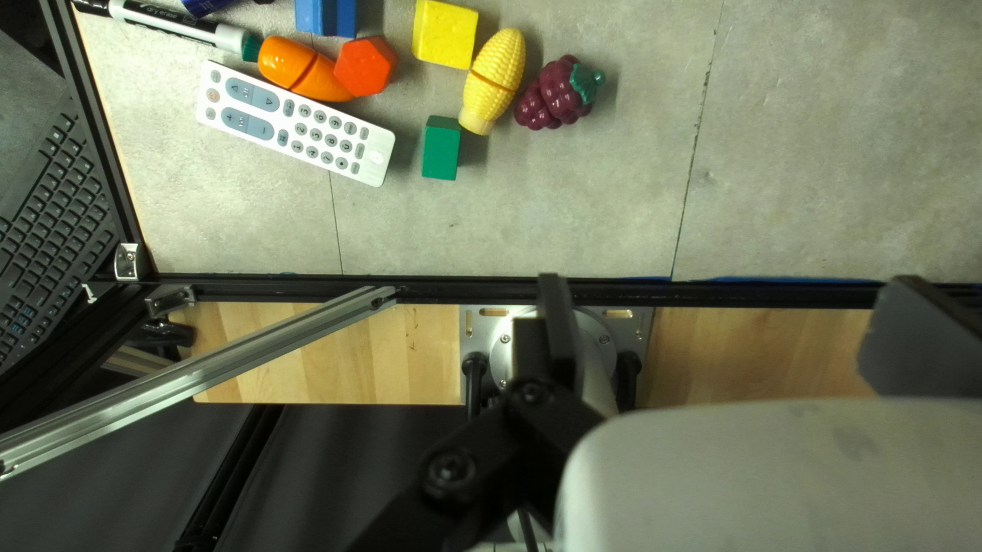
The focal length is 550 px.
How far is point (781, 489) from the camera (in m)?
0.068
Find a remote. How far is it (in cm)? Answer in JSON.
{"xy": [253, 110], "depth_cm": 41.7}
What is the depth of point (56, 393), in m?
0.366
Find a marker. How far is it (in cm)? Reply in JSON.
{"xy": [220, 35], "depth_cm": 39.6}
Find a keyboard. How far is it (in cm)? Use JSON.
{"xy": [56, 215], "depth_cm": 60.4}
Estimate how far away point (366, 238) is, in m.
0.493
